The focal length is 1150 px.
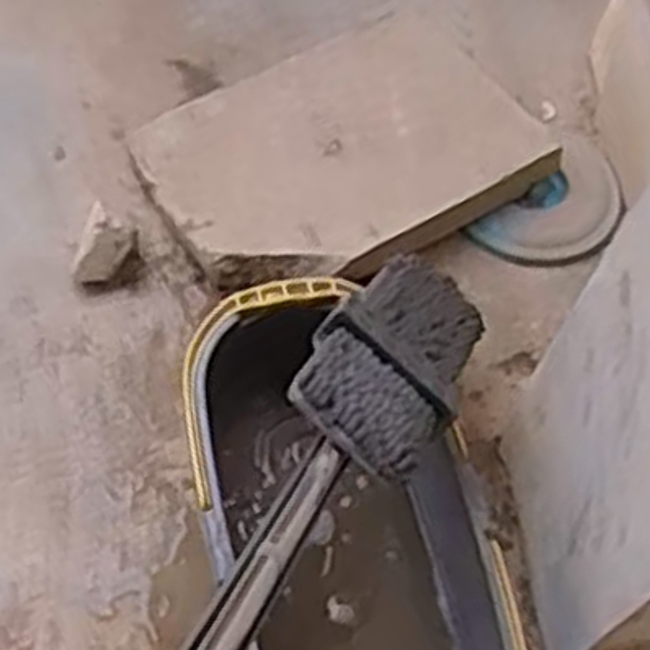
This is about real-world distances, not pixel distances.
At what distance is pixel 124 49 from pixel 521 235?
2.030 ft

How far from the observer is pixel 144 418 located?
1311mm

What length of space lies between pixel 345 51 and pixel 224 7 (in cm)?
20.4

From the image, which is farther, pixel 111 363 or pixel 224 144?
pixel 224 144

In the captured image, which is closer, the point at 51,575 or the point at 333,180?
the point at 51,575

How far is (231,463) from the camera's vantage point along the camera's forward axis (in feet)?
4.085

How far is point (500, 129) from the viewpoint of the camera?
1.480 metres

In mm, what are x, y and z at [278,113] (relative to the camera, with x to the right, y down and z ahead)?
(-62, -276, 1520)

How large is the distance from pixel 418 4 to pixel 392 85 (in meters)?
0.178

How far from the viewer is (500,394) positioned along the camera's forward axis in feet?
4.441

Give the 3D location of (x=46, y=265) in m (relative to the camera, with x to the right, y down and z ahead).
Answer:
(-0.341, -0.073, 1.396)

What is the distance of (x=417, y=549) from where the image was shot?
119.2cm

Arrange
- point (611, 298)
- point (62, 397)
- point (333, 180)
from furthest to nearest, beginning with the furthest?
point (333, 180) → point (62, 397) → point (611, 298)

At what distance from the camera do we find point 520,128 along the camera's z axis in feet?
4.894

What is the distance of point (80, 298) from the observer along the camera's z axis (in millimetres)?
1385

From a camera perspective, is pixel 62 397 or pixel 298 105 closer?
pixel 62 397

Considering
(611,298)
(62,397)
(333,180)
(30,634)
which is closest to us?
(611,298)

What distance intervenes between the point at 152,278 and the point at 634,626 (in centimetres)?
69.6

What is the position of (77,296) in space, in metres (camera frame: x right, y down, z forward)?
(-0.301, -0.035, 1.387)

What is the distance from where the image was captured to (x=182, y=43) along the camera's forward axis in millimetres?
1635

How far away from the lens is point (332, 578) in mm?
1212

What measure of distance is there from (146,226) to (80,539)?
44.4 centimetres

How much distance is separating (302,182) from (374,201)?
9.8 centimetres
